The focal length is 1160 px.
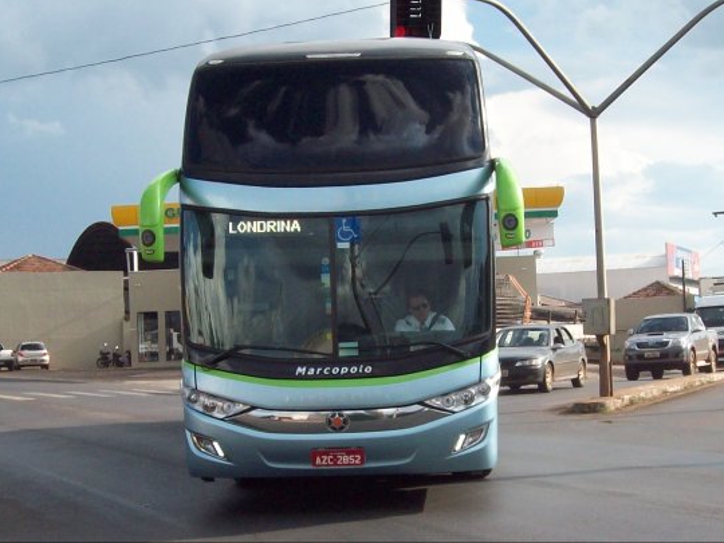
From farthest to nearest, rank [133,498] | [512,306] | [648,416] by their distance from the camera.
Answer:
[512,306] > [648,416] > [133,498]

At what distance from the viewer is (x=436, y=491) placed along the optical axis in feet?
35.0

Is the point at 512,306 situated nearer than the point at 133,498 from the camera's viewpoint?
No

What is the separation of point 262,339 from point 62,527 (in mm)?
2246

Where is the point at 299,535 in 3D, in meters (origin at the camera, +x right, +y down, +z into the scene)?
(-0.47, 2.00, 8.82)

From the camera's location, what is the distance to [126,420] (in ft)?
64.5

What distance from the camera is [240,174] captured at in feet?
31.5

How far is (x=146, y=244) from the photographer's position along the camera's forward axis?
961 cm

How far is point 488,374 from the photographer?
9452 mm

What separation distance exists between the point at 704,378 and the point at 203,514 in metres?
18.4

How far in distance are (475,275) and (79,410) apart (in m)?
14.5

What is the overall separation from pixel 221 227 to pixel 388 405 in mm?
2000

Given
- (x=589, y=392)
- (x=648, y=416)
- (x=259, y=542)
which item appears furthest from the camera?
(x=589, y=392)

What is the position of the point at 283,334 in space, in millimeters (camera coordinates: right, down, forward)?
(-632, 507, 9345)

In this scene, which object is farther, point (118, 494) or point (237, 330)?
point (118, 494)

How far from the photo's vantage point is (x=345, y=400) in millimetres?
9095

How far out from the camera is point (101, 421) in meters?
19.5

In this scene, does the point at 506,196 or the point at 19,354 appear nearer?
the point at 506,196

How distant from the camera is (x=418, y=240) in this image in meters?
9.47

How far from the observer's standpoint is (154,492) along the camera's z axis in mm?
11246

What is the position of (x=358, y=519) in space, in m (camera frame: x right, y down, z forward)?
(-0.03, 2.01, 9.42)

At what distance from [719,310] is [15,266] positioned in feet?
149

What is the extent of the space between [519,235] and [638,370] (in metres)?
22.3
